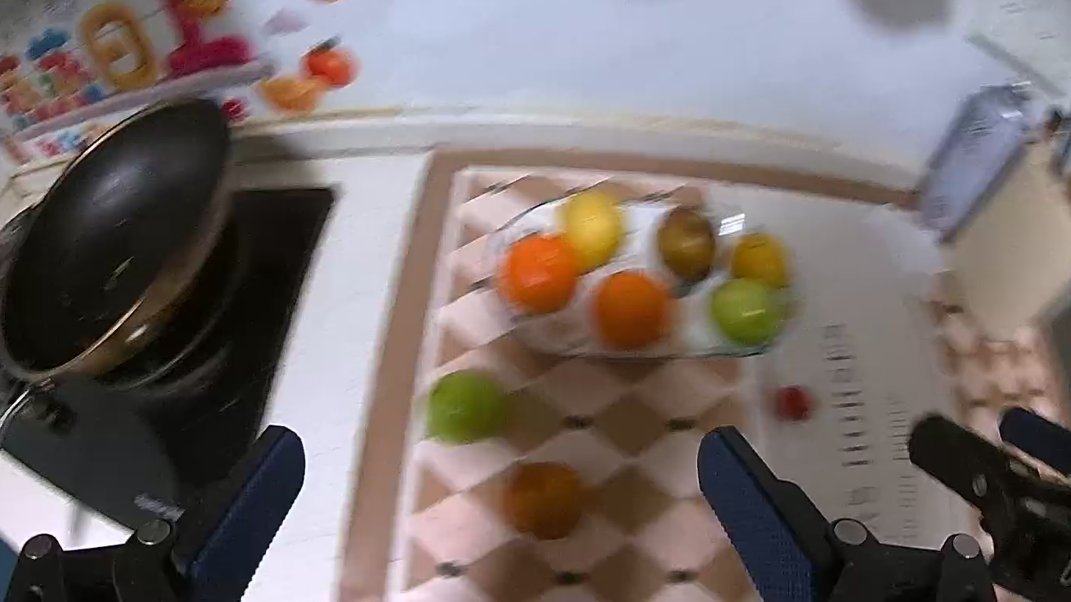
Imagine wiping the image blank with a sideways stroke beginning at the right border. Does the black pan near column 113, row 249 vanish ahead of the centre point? no
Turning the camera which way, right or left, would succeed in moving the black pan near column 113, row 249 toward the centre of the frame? left
